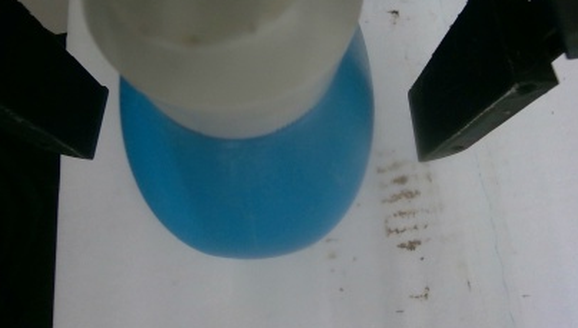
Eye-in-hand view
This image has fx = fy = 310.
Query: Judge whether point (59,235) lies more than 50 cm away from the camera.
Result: nope
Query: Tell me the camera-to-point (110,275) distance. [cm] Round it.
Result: 21 cm
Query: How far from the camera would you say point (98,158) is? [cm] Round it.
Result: 22 cm
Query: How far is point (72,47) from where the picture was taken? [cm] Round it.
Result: 23 cm
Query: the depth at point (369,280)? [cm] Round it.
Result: 21 cm
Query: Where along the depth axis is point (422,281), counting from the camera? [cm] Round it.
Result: 21 cm
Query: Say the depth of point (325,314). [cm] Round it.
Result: 20 cm
